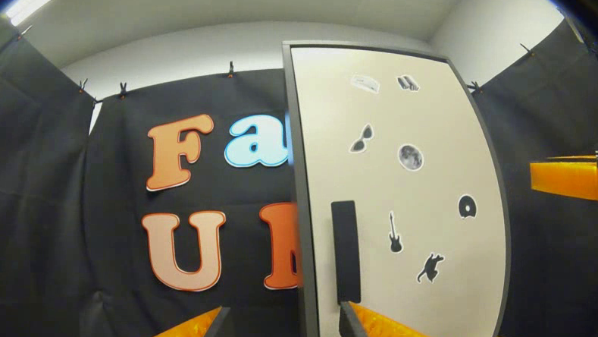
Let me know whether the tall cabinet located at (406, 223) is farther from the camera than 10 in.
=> Yes
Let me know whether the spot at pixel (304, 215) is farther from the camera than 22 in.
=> No
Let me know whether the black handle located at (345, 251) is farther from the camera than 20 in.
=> No
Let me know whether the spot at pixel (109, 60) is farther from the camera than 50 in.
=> Yes
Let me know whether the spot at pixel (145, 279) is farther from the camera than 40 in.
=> No
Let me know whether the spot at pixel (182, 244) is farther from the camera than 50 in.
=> No
